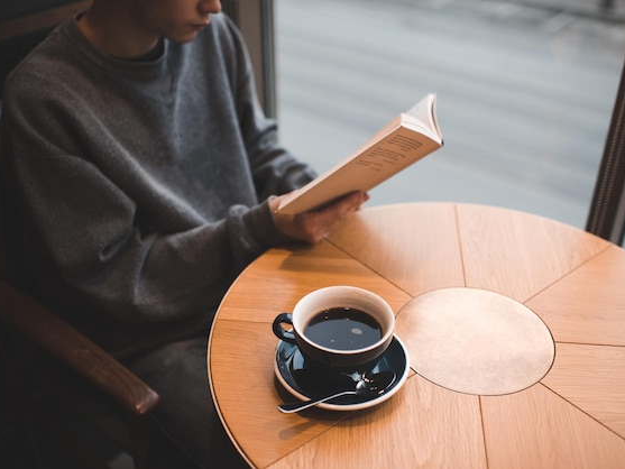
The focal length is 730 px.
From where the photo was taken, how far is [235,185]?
1670 millimetres

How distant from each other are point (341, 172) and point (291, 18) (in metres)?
3.53

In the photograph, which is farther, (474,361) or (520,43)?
(520,43)

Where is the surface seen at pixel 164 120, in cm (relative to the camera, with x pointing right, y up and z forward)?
(-31, 24, 151)

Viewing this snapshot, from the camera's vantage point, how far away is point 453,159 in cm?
319

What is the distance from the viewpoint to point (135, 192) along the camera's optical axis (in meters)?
1.43

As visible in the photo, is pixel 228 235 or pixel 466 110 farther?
pixel 466 110

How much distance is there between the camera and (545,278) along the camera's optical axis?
1277mm

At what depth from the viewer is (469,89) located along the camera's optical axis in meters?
3.65

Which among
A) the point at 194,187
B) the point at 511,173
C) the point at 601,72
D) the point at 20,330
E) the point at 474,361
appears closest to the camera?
the point at 474,361

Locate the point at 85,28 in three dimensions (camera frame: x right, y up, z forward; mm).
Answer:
(-437, 397, 1400)

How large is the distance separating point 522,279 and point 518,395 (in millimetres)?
281

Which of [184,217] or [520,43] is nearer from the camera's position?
[184,217]

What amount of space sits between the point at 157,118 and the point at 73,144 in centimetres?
21

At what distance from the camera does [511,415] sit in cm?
102

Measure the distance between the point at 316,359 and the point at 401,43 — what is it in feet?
11.3

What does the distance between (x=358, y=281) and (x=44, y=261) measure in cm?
66

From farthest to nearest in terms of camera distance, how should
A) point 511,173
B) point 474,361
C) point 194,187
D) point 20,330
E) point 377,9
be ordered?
point 377,9
point 511,173
point 194,187
point 20,330
point 474,361

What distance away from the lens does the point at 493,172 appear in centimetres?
311

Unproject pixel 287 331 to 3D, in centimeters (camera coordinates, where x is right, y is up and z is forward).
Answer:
(-4, -14, 106)

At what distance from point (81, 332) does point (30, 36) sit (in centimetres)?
67

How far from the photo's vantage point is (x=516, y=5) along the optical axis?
179 inches

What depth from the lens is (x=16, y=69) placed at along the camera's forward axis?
1.33 m
